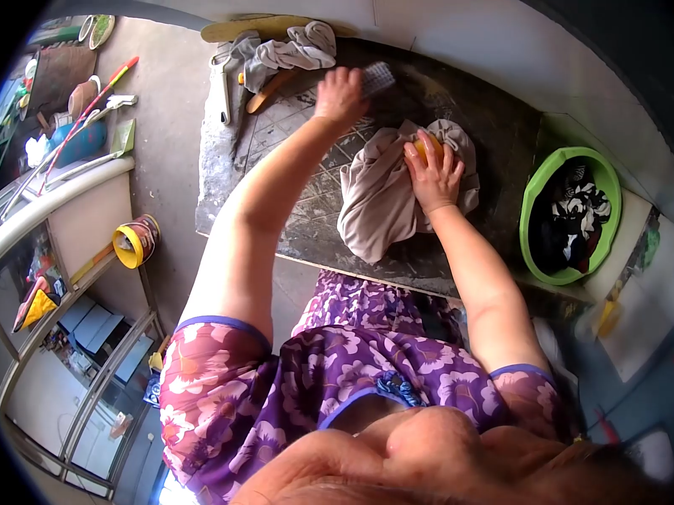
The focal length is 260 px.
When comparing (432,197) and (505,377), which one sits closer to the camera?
(505,377)

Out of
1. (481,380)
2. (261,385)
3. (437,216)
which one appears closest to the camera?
(261,385)

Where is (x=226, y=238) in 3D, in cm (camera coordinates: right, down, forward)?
(-12.2, -1.6, 26.8)

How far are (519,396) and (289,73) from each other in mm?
624

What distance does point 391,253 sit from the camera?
1.816 ft

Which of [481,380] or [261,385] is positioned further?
[481,380]

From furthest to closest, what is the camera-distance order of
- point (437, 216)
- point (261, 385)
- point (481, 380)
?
point (437, 216), point (481, 380), point (261, 385)

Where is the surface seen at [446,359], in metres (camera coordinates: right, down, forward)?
(0.114, 0.114, 0.241)

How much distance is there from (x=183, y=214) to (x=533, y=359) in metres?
1.964

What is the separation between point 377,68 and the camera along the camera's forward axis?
0.383 m

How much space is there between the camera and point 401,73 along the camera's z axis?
16.44 inches

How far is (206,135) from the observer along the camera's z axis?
19.18 inches

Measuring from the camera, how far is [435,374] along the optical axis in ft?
0.739

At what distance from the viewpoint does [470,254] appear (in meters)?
0.337

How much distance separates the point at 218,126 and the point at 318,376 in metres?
0.521

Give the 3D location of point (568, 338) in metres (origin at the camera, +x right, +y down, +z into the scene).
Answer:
(0.808, 0.306, 0.605)

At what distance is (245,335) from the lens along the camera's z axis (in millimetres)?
205

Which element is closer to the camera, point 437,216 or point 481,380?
point 481,380

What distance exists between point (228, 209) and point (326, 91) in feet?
0.873

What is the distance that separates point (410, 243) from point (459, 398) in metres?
0.381

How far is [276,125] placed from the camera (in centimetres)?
48.3

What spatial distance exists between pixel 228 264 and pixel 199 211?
1.361 ft

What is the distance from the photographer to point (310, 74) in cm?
43.3
